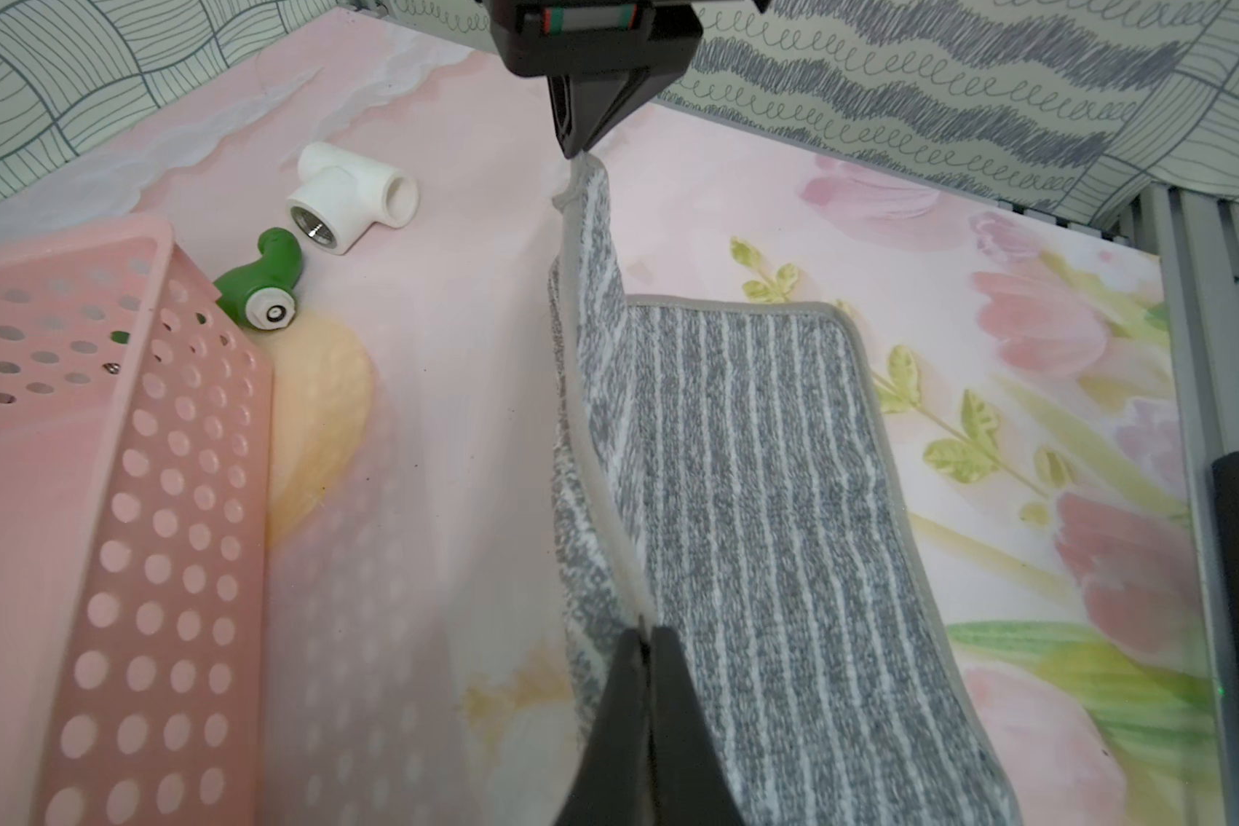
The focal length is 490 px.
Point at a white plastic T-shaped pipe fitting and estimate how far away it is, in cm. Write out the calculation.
Pixel: (351, 194)
Endpoints: (334, 253), (366, 157)
Span in pixels = √((366 − 334)² + (253 − 157)²) = 101 px
Real span ≈ 5.7 cm
Depth = focal length × real span ÷ span in pixels = 490 × 5.7 ÷ 101 = 27.7 cm
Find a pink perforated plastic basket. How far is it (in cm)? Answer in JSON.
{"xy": [172, 528], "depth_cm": 16.4}
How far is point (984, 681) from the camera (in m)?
0.187
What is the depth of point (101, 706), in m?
0.126
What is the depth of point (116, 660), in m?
0.133
